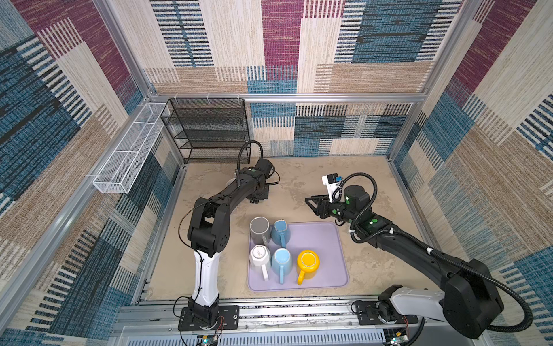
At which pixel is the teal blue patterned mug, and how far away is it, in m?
(280, 234), 0.848 m
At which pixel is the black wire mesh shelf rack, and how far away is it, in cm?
(205, 130), 112.2 cm
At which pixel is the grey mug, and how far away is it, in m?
(259, 227), 0.846 m
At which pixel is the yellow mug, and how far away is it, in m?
(308, 261), 0.771 m
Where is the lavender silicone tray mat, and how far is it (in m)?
(314, 257), 0.782 m
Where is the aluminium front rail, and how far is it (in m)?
(153, 321), 0.758 m
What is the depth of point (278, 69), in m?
0.887
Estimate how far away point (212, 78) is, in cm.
90.8
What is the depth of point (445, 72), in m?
0.864
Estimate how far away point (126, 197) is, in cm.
82.0
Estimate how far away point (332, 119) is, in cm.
109.8
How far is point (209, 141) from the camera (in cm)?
117.2
